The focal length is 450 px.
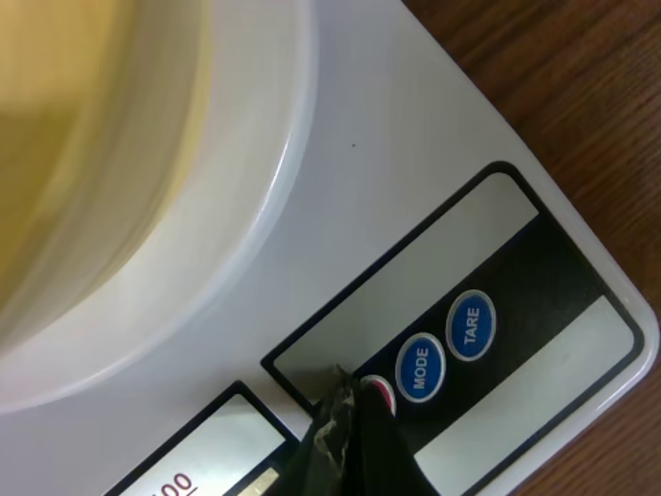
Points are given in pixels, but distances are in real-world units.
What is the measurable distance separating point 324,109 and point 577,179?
6.9 centimetres

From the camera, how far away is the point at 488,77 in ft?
0.373

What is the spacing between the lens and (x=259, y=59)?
82 mm

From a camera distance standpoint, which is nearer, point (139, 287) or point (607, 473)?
point (139, 287)

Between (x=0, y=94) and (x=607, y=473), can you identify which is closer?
(x=0, y=94)

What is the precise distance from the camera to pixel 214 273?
0.087 meters

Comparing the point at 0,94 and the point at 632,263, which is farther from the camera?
the point at 632,263

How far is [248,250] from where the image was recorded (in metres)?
0.089

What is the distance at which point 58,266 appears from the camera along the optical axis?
85 mm

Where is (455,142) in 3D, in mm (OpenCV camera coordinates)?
(27, -22, 94)

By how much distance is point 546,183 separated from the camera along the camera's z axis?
3.69 inches

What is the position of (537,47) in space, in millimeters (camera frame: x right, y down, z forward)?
(54, -52, 113)

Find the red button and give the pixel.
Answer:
(384, 393)

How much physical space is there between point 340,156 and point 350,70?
0.059 feet

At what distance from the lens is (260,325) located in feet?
0.317

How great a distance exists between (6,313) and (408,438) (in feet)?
0.274

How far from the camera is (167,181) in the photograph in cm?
8.3

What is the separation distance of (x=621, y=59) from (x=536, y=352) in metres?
0.080

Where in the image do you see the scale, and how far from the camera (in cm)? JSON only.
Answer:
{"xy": [378, 124], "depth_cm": 9.4}
